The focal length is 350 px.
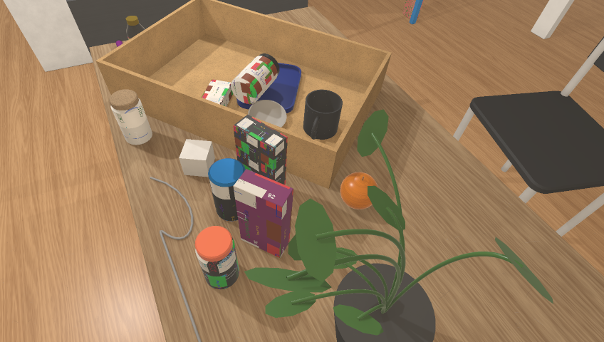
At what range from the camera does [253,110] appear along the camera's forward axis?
87.2 centimetres

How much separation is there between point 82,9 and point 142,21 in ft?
0.542

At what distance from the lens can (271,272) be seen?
241 mm

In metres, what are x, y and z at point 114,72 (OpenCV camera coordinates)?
(-0.433, -0.228, 0.804)

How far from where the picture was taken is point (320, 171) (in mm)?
732

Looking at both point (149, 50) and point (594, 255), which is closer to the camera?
point (149, 50)

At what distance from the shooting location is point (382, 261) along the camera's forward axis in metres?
0.661

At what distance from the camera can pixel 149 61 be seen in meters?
0.944

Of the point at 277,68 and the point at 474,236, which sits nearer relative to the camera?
the point at 474,236

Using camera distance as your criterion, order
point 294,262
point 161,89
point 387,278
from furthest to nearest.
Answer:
point 161,89, point 294,262, point 387,278

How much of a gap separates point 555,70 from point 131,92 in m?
2.625

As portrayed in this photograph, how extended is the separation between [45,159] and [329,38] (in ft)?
4.610

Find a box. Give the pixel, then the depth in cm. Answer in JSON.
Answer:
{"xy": [261, 148], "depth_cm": 61.1}

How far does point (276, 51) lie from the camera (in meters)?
1.055

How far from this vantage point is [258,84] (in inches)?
33.26

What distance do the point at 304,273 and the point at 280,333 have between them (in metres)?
0.387

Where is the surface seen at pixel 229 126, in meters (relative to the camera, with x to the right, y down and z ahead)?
(-0.158, -0.097, 0.759)

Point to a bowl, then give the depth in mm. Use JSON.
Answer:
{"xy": [268, 112], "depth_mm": 887}

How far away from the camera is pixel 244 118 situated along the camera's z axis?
2.071ft

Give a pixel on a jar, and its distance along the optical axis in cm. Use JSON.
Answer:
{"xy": [217, 256], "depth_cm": 51.5}
